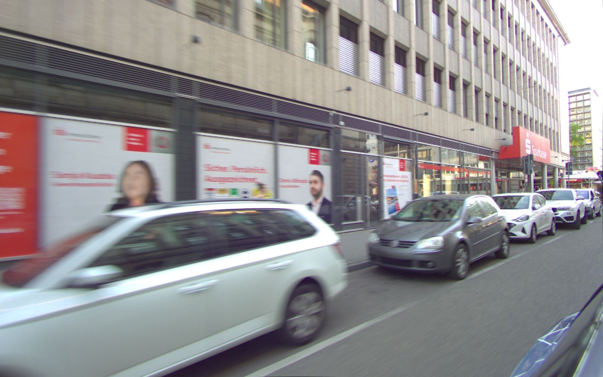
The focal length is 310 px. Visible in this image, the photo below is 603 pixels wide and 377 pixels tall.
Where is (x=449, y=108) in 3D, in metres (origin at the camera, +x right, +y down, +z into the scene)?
(7.77, -3.76, 15.95)

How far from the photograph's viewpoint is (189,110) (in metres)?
7.27

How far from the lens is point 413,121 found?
44.5 ft

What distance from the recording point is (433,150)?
53.1 ft

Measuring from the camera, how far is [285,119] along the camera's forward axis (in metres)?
8.98

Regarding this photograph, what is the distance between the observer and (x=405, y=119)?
522 inches

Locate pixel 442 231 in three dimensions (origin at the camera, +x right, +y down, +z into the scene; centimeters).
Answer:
(252, 78, 540)

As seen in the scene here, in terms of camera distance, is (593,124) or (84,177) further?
(593,124)

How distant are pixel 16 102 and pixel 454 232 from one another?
10.0 metres

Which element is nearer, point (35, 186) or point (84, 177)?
point (35, 186)

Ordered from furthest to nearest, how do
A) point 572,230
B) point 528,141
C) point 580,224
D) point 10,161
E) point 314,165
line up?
1. point 528,141
2. point 580,224
3. point 572,230
4. point 314,165
5. point 10,161

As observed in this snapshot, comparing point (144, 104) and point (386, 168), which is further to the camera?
point (386, 168)

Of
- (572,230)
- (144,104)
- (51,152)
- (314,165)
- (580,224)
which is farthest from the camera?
(580,224)

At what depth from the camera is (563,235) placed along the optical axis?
10147mm

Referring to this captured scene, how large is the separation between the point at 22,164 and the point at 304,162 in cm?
650

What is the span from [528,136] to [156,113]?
23.1 meters

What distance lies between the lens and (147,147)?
6.67 metres

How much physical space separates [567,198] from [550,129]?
2257 centimetres

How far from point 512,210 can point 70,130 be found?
1155 centimetres

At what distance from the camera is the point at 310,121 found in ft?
31.4

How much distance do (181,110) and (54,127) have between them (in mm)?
2373

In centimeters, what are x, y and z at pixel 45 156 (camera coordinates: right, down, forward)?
(-450, -49, 557)

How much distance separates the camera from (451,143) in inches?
638
